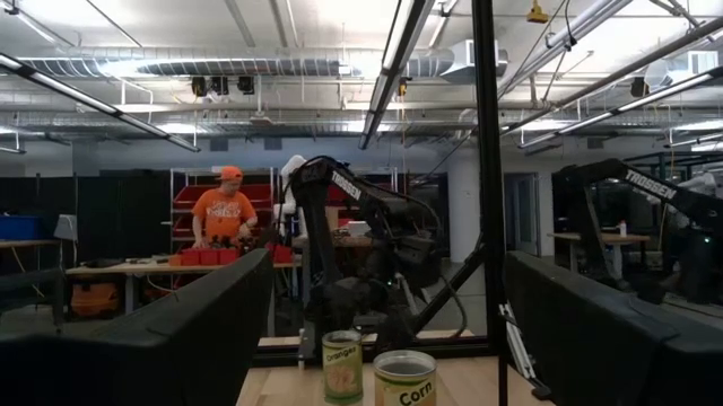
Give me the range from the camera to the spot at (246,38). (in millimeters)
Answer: 3434 mm.
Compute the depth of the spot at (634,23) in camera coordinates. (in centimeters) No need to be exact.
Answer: 328 cm.
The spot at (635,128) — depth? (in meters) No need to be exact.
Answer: 4.94 m.
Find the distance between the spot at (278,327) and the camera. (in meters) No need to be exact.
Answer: 3.34 m.
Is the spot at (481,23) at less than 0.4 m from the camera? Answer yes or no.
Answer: No.
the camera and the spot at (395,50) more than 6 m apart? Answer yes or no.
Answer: No.
